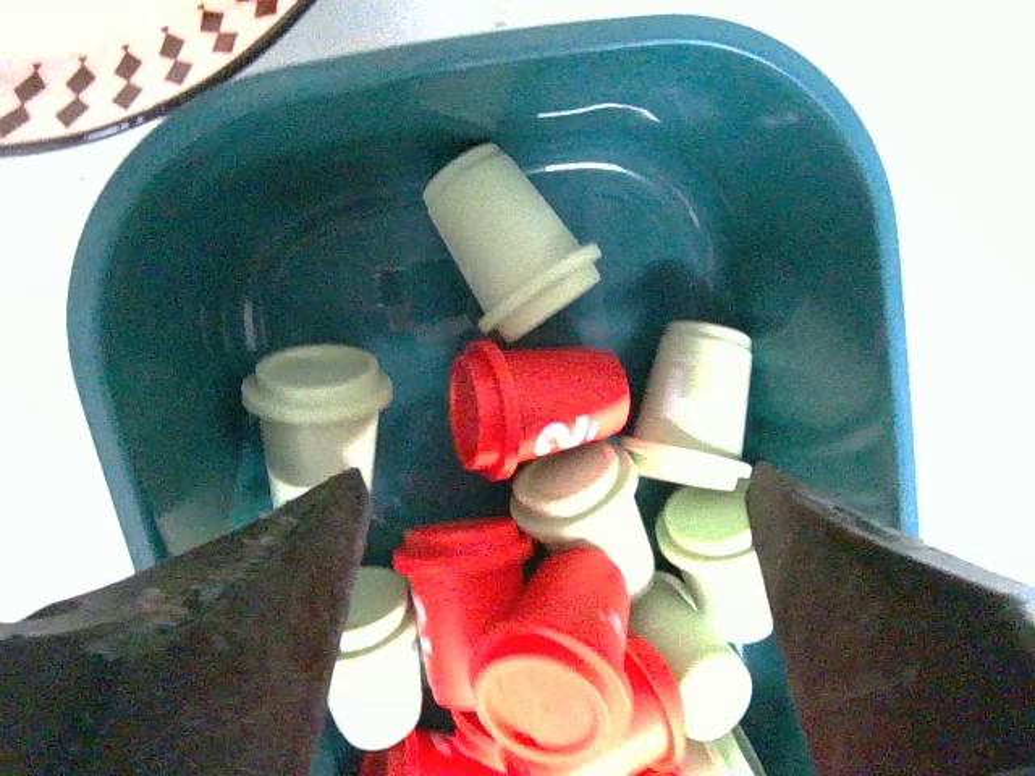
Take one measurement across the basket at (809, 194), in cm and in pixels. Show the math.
Actual size ≈ 16.2 cm
Edges: (66, 315), (898, 269)
Apparent size = sqrt((898 - 66)^2 + (315 - 269)^2) = 833 px
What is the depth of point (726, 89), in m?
0.132
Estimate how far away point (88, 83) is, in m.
0.140
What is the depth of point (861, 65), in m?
0.190
